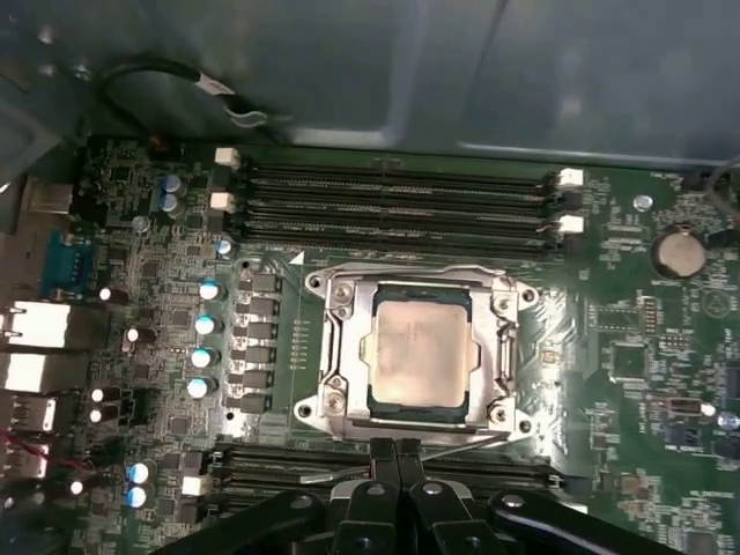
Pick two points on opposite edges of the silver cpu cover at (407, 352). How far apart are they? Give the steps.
Actual size ≈ 8.1 cm
Edge pixels: (321, 350), (513, 356)
Apparent size = √((513 − 321)² + (356 − 350)²) = 192 px
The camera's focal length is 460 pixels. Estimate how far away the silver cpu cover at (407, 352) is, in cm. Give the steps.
Distance from the camera = focal length × actual size ÷ apparent size = 460 × 8.1 ÷ 192 = 19.4 cm
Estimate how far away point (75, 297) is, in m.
0.20
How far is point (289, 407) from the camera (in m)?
0.20
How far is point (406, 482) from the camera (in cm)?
12.1
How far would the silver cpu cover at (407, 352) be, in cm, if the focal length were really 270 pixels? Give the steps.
Distance from the camera = focal length × actual size ÷ apparent size = 270 × 8.1 ÷ 192 = 11.4 cm
